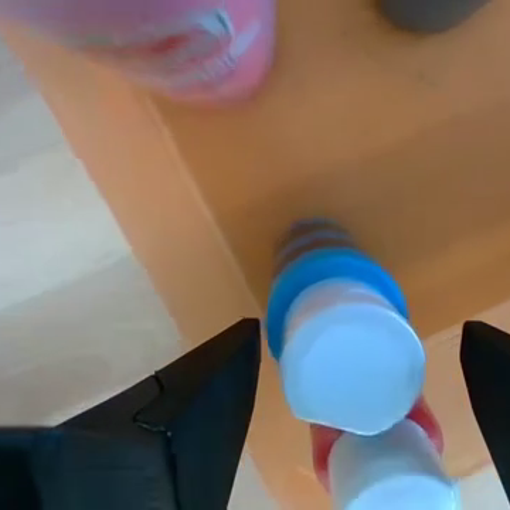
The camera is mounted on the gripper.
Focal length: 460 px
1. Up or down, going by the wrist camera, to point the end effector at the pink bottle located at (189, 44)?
up
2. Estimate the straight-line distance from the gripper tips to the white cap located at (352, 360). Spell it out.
three centimetres
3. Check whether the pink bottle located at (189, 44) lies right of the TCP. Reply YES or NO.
NO
